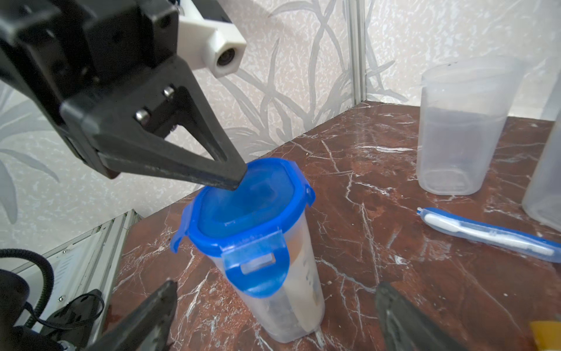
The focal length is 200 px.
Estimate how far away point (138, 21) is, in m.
0.093
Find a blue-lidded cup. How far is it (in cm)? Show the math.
Position in the image: (257, 243)
Endpoints: (235, 289), (315, 196)
Size in the image = √((315 − 235)² + (289 − 196)²) = 123 px
Physical size ≈ 6.7 cm
Depth = focal length × physical size ÷ size in the image = 200 × 6.7 ÷ 123 = 10.9 cm
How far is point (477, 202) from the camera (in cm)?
24.3
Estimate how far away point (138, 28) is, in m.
0.095
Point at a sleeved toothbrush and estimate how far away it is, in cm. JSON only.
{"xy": [485, 237], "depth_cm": 19.8}
